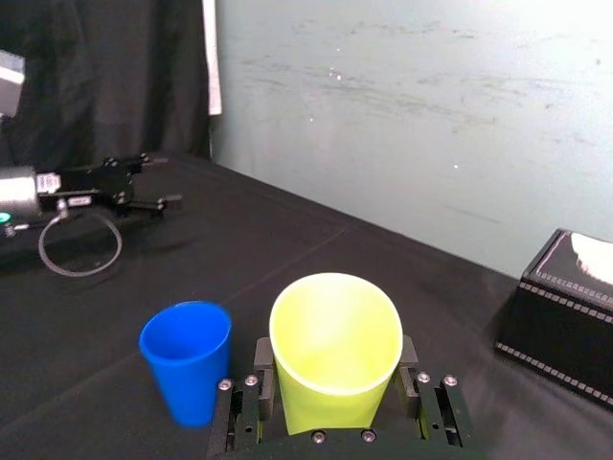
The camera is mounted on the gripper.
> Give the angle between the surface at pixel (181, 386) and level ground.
82°.
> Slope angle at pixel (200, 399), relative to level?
83°.
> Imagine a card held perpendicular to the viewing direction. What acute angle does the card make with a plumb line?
28°.
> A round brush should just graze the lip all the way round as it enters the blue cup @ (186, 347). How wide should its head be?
0.060 m.
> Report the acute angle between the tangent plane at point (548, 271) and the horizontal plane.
0°.
